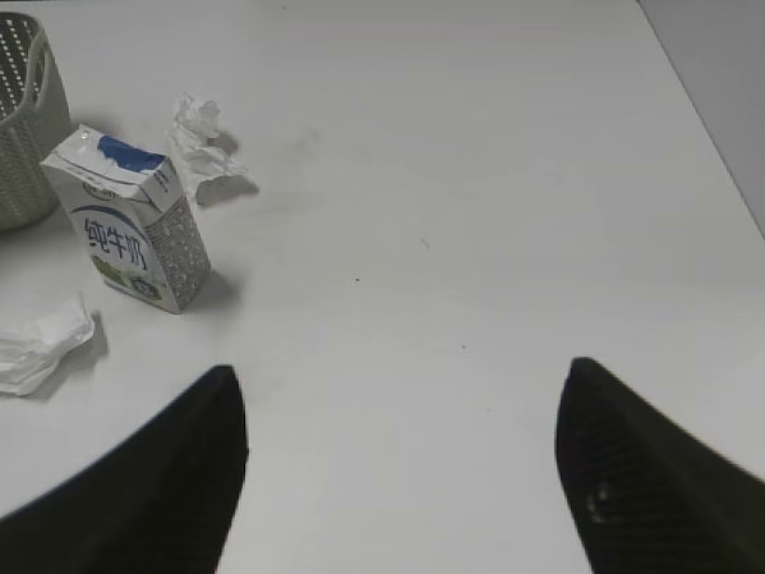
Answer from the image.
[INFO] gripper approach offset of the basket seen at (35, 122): 356 mm
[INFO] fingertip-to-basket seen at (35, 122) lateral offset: left: 252 mm
